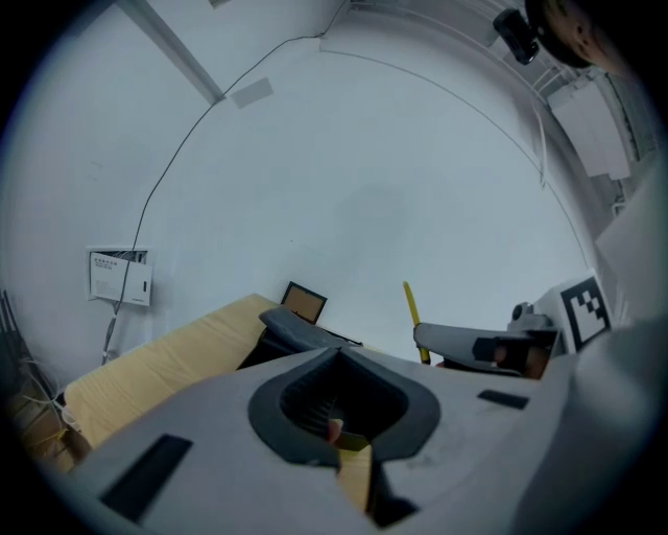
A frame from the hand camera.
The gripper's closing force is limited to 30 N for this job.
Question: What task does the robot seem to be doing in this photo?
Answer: Handling a thin yellow object

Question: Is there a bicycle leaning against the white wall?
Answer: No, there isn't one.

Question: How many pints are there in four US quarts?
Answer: Eight pints

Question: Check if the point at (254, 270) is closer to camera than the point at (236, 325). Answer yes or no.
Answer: no

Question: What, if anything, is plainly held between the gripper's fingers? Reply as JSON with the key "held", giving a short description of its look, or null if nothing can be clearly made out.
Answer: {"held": "thin yellow stick-like object"}

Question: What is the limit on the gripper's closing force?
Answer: The closing force is limited to 30 N.

